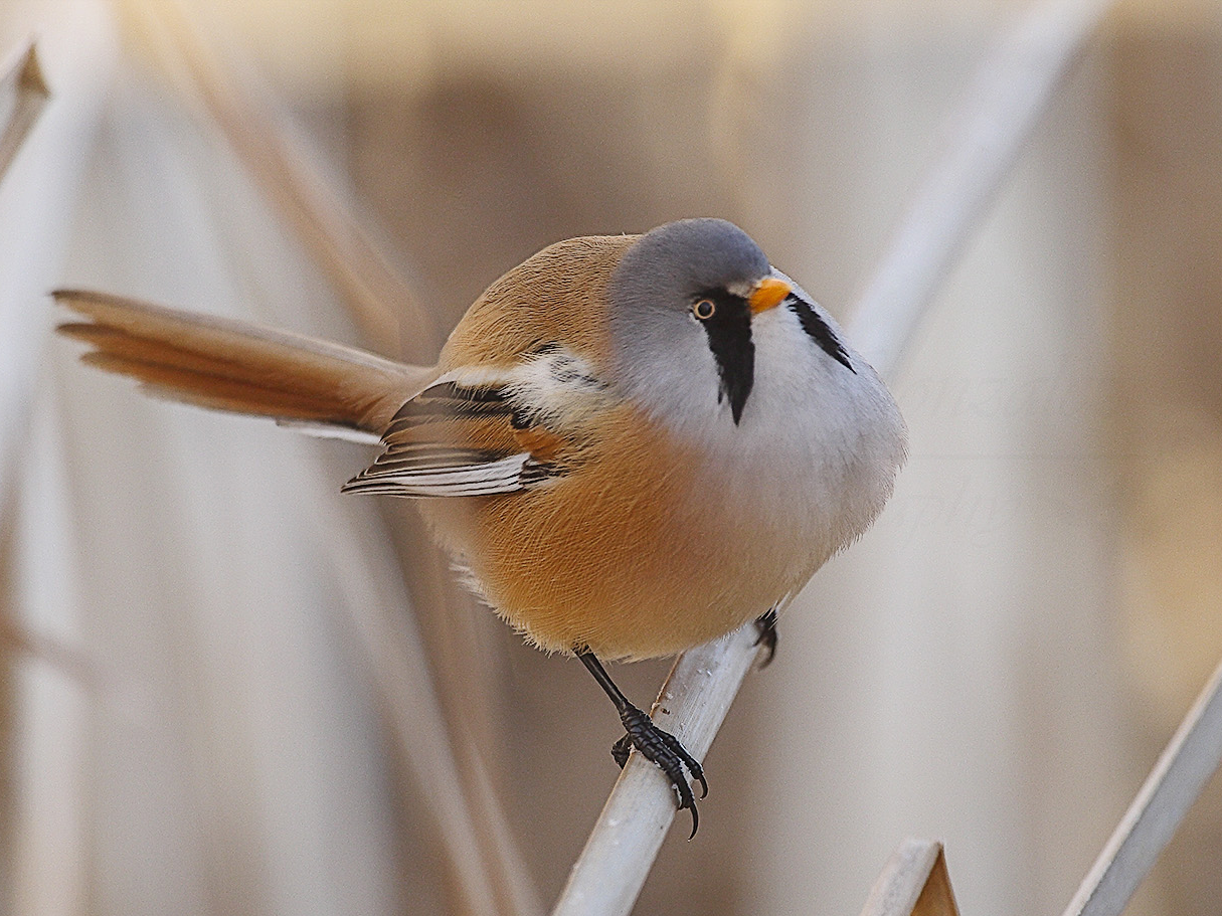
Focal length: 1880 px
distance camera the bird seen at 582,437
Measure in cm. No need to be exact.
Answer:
25 centimeters
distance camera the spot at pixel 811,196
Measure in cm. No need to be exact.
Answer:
33 centimeters
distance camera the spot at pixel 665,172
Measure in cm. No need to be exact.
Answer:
31 centimeters
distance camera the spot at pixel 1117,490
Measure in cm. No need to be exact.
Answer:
32 centimeters
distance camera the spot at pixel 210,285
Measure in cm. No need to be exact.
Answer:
32 centimeters
